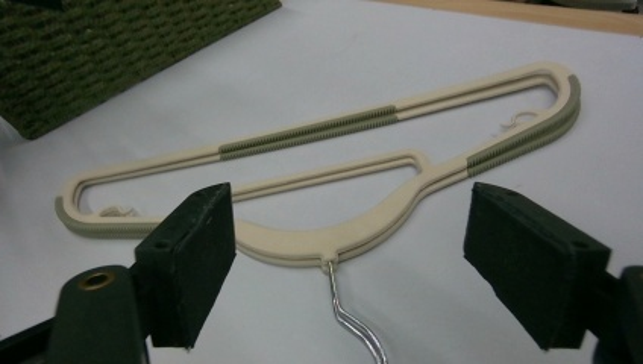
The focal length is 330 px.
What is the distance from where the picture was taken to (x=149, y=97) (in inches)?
14.49

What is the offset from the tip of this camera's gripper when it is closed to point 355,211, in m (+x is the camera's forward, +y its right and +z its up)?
(0.100, 0.013, -0.013)

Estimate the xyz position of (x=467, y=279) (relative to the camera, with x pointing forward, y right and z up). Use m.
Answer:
(0.170, 0.076, -0.051)

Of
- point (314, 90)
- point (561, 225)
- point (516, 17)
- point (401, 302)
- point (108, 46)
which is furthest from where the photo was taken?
point (516, 17)

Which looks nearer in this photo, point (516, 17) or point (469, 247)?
point (469, 247)

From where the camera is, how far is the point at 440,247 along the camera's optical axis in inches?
7.27

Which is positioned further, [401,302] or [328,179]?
[328,179]

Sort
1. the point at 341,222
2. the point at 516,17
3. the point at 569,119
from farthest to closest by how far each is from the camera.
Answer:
1. the point at 516,17
2. the point at 569,119
3. the point at 341,222

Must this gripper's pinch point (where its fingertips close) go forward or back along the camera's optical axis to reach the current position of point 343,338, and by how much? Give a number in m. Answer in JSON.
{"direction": "forward", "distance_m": 0.048}

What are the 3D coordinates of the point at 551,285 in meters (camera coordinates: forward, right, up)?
(0.070, 0.049, -0.022)

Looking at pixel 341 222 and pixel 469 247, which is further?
pixel 341 222

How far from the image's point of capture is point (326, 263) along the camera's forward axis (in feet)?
0.614

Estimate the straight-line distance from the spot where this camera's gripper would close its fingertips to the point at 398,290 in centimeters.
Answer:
8.5

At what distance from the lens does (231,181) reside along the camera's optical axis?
0.253m

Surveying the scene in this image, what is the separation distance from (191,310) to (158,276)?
0.037 feet

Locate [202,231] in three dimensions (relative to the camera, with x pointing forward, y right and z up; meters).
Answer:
(0.077, -0.028, -0.012)

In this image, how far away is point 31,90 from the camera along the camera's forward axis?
33.1 centimetres

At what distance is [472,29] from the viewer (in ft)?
1.145

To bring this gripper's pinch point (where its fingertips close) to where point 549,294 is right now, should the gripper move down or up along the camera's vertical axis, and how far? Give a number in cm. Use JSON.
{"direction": "down", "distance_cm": 1.8}

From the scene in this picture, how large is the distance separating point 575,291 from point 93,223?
27.5 cm

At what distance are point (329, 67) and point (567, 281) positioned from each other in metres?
0.316

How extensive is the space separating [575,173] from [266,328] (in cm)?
20.5

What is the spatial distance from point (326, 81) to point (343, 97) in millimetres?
38

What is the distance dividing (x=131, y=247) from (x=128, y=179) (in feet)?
0.256

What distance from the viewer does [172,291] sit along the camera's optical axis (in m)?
0.067

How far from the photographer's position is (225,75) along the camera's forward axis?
0.376 metres

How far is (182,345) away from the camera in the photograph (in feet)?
0.227
